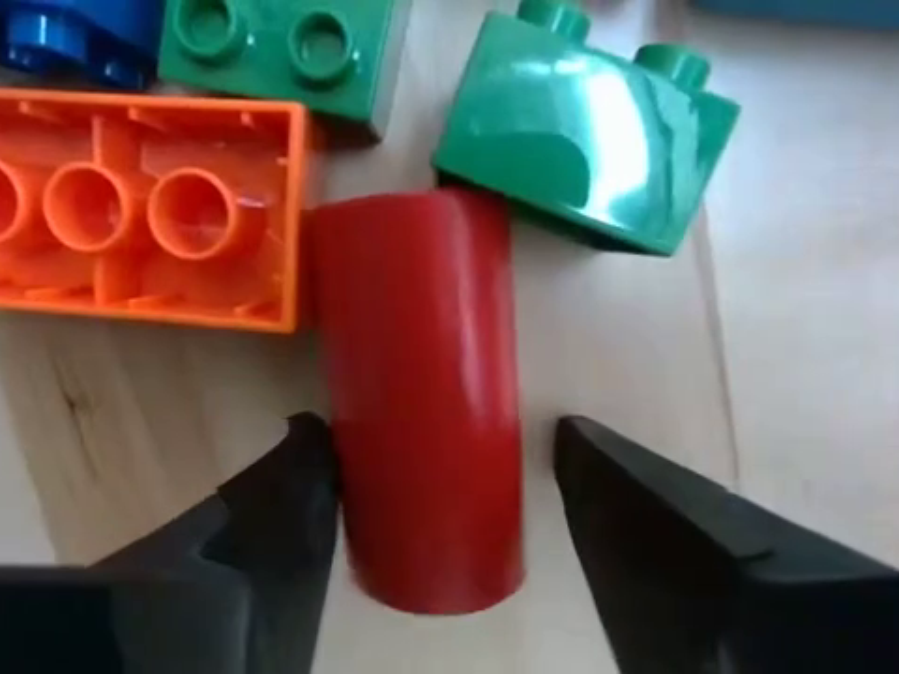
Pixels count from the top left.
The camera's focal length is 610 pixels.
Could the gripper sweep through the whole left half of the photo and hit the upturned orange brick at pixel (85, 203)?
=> yes
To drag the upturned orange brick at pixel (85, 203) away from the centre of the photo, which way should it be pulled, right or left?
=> left
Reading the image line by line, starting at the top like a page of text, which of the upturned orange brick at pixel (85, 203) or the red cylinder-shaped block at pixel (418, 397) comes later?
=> the red cylinder-shaped block
